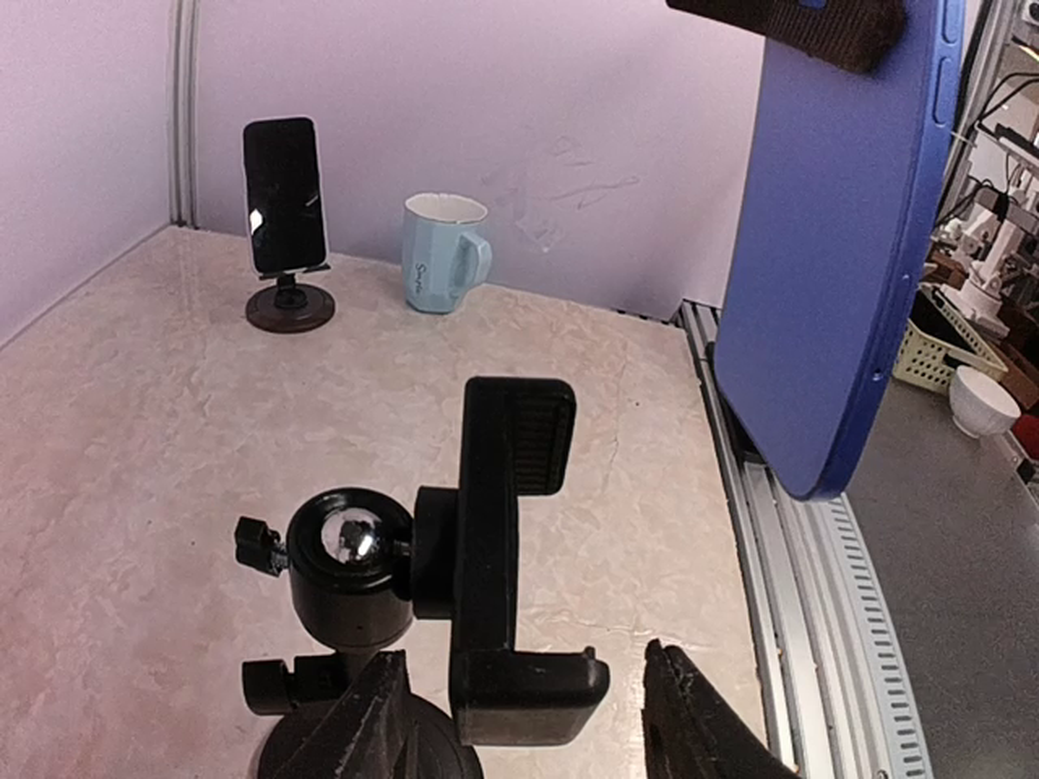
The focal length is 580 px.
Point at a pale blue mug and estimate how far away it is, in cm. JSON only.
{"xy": [448, 258], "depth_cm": 55.0}
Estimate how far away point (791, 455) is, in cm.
11.1
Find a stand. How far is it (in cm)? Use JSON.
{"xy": [289, 307], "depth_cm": 54.4}
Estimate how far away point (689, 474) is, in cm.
47.3
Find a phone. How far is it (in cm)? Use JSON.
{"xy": [283, 177], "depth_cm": 47.1}
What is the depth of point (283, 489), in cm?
37.4
